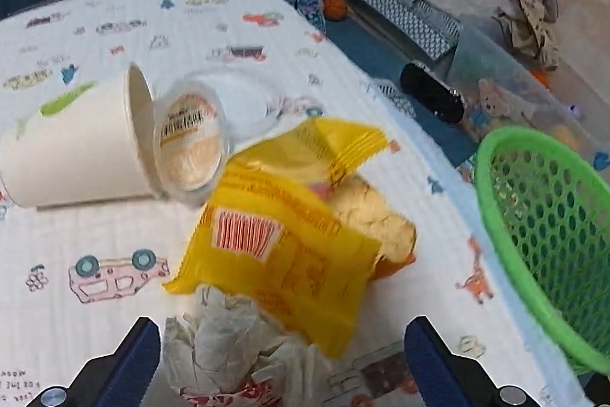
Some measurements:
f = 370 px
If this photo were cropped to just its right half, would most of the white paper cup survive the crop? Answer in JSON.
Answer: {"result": "no"}
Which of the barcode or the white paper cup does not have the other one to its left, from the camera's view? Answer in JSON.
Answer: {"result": "the white paper cup"}
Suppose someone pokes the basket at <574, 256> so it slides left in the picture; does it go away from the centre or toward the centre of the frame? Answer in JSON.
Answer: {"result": "toward the centre"}
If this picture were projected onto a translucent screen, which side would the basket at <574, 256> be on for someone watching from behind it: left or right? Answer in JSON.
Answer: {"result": "left"}
